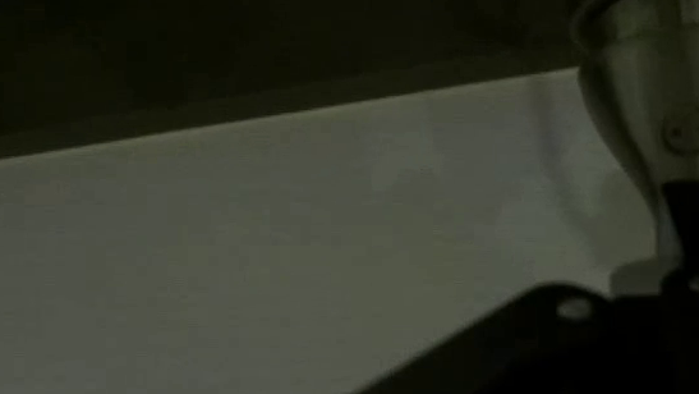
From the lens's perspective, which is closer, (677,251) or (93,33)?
(677,251)

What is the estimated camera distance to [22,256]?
40.2cm

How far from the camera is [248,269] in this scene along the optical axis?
37.1 centimetres

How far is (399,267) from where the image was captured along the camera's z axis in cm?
35.1

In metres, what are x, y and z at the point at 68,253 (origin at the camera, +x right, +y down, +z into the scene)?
(-0.106, 0.021, 0.396)

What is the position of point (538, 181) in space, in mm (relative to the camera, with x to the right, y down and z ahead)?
(68, -6, 335)

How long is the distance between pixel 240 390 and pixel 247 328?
0.076 feet

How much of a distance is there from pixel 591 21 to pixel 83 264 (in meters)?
0.25

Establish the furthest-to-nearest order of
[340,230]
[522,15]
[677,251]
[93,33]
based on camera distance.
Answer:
[93,33]
[340,230]
[522,15]
[677,251]

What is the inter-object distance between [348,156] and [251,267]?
0.06 m

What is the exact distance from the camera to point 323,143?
36.4 cm

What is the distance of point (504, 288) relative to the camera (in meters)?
0.34

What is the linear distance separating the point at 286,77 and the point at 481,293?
0.355 feet

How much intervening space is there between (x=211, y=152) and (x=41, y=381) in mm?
108

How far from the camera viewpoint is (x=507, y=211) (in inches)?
13.31

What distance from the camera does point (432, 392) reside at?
105 mm

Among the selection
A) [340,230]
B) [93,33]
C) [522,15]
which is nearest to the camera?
[522,15]

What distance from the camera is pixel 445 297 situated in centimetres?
34.4

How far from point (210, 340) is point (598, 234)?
0.498ft

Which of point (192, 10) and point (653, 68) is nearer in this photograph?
point (653, 68)

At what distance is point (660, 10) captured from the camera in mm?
201

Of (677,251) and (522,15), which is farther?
(522,15)

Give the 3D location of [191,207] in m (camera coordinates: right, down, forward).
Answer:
(-0.059, 0.004, 0.380)
